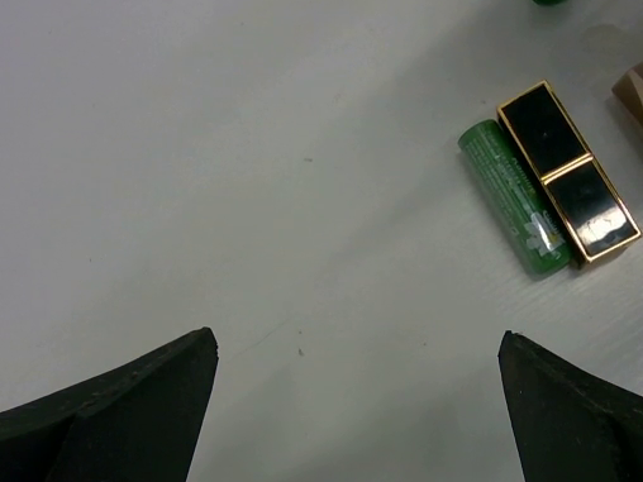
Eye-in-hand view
> Does the green tube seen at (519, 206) come after or before the image centre in a left-to-right scan?
after
> Someone sharing the camera's viewpoint is told to glance toward the green tube. With 12 o'clock straight ahead, should they glance nearer 3 o'clock or 9 o'clock?
3 o'clock
